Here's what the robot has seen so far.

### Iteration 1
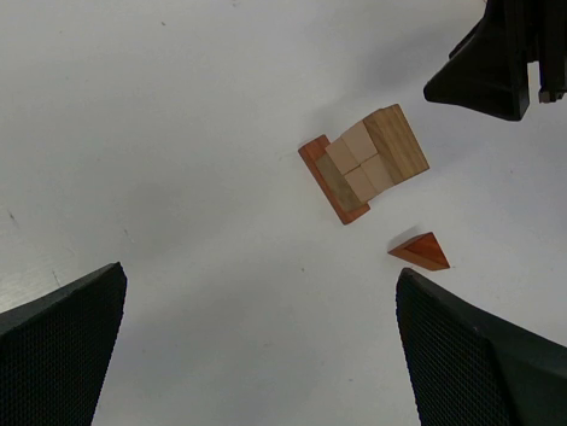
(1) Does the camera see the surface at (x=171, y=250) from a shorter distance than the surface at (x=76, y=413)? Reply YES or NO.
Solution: NO

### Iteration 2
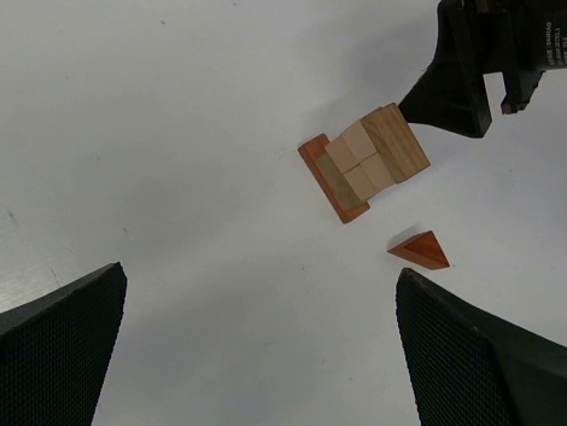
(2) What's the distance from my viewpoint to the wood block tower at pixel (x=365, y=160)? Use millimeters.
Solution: roughly 402 mm
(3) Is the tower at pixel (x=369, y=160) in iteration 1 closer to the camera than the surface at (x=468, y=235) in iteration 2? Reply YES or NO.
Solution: YES
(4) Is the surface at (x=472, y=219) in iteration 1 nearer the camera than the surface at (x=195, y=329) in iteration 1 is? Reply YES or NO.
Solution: NO
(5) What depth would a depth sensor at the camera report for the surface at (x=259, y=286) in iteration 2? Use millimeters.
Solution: roughly 429 mm
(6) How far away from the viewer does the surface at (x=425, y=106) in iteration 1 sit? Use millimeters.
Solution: roughly 561 mm
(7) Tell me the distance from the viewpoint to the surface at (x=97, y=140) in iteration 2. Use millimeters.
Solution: roughly 401 mm
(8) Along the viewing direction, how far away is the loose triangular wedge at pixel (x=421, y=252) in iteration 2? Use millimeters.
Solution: roughly 476 mm
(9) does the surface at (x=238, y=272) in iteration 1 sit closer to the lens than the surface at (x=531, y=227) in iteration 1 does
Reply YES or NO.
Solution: YES
